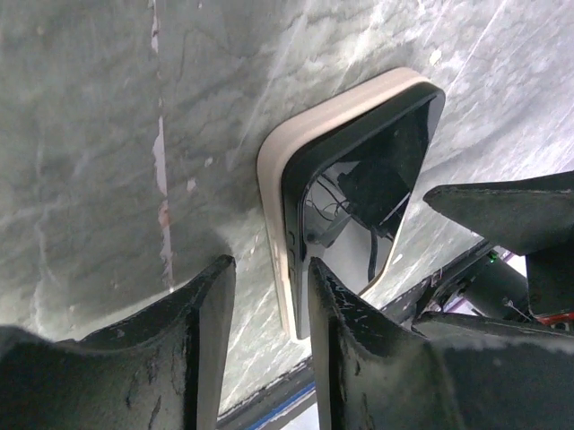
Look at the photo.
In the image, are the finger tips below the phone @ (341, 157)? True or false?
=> True.
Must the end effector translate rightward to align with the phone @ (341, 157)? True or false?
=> True.
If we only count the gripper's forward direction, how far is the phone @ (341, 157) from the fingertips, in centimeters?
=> 0.8 cm.
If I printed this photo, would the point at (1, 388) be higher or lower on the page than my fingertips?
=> Lower.
